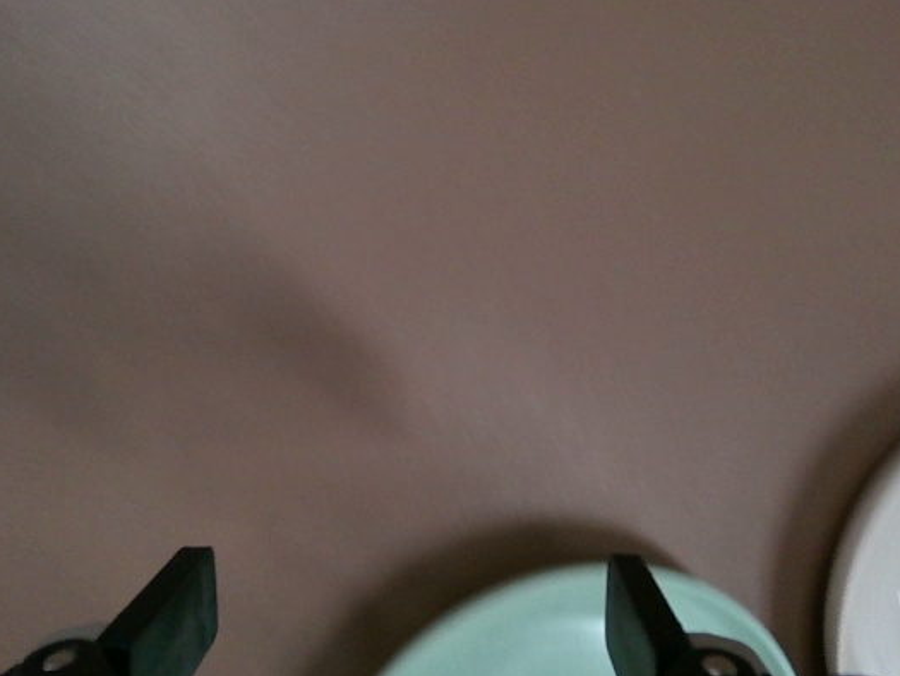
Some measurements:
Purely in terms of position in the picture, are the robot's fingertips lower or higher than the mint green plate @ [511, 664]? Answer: higher
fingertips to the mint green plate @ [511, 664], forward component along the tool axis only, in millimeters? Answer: 74
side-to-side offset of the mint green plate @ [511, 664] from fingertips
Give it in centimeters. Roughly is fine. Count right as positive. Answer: +3
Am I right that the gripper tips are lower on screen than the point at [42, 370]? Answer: yes
